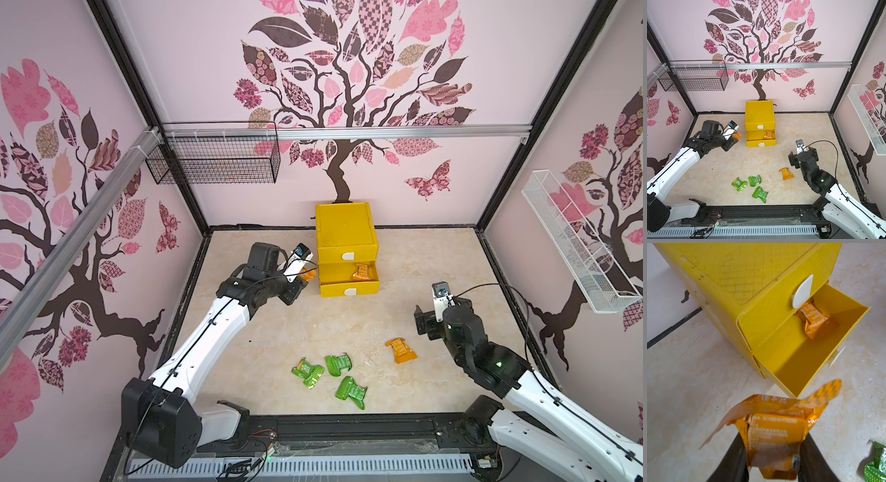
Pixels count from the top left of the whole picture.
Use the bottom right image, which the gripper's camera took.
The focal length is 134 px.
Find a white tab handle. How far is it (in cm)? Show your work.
Location: (802, 291)
Opposite edges: (792, 305), (812, 282)
Apparent span = sqrt((812 - 792)**2 + (305 - 282)**2) = 30 px
Actual span ~ 3.9 cm
Depth = focal length * actual span / apparent span = 134 * 3.9 / 30 = 17.4 cm
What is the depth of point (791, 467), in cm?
7.6
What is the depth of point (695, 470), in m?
0.270
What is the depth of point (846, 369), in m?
0.323
